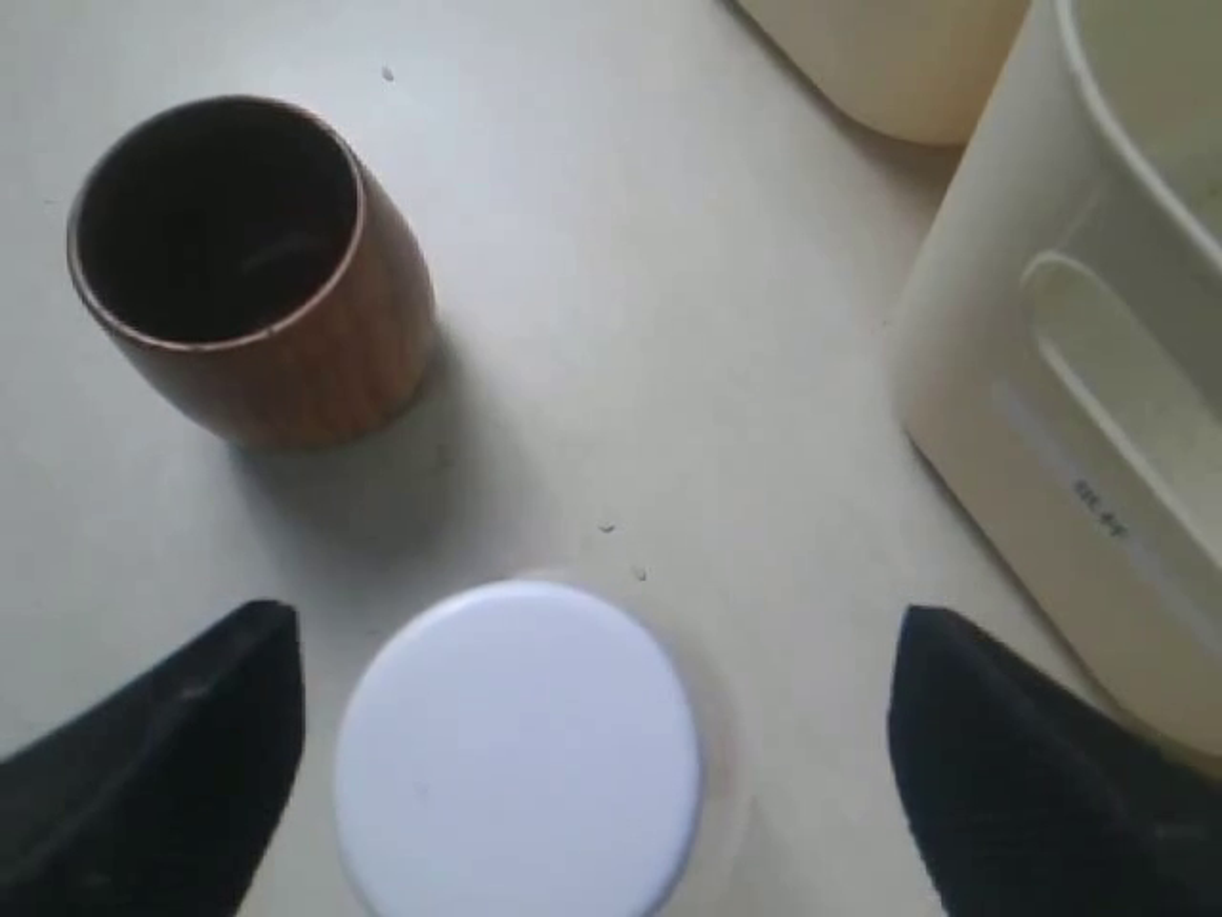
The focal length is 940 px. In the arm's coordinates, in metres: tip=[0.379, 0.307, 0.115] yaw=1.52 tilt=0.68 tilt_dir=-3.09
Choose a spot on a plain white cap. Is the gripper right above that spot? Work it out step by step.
Plain white cap: pixel (516, 749)
Going straight down, the gripper lands at: (604, 669)
Offset right in the picture: about -0.008 m
Offset up in the picture: about -0.009 m
Picture right, in the arm's axes = (cos(yaw), sin(yaw)) = (cos(1.52), sin(1.52)) = (0.051, 0.999)
Picture up, in the arm's axes = (-sin(yaw), cos(yaw)) = (-0.999, 0.051)
Move = offset right * picture right + offset up * picture up = -0.008 * (0.051, 0.999) + (-0.009) * (-0.999, 0.051) = (0.009, -0.008) m
Goal = tip + move = (0.379, 0.307) + (0.009, -0.008) = (0.388, 0.299) m
Distance to move = sqrt(0.009^2 + (-0.008)^2) = 0.012 m
Lined up (within 0.02 m)? 0.012 < 0.02, so yes
